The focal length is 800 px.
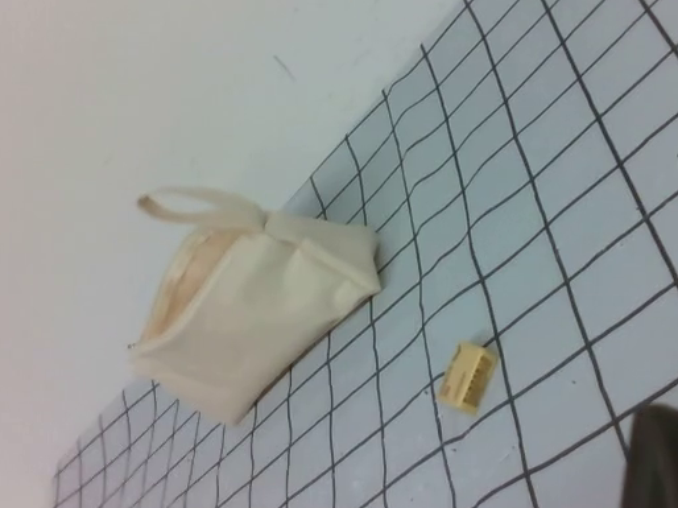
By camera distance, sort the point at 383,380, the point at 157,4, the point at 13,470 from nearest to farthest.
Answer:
the point at 383,380
the point at 157,4
the point at 13,470

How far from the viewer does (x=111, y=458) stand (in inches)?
34.30

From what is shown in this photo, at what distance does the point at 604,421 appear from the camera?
35.0 cm

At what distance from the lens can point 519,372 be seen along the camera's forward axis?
40.6 cm

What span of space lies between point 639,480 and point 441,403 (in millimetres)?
341

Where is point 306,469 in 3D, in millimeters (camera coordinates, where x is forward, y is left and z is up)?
(531, 21, -142)

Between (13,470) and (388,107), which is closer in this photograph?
(388,107)

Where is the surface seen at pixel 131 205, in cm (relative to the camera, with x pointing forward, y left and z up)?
(72.5, 18.5, 4.4)

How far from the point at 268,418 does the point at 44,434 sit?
43.7 centimetres

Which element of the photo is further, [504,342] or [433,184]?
[433,184]

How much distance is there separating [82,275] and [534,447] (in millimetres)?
525

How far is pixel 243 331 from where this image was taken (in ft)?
1.766

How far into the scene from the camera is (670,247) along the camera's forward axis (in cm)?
35.9

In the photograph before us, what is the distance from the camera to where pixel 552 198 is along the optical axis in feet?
1.448

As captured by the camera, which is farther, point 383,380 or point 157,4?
point 157,4

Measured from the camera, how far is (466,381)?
42.0 centimetres

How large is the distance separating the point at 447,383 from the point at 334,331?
0.157 metres

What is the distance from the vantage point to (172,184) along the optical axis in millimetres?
713

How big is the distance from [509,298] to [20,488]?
77.8 cm

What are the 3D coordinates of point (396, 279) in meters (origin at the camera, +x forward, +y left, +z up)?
(0.538, -0.039, -0.017)

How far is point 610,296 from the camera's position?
1.237 feet

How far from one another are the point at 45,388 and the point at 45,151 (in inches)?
12.33

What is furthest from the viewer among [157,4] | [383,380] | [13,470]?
[13,470]
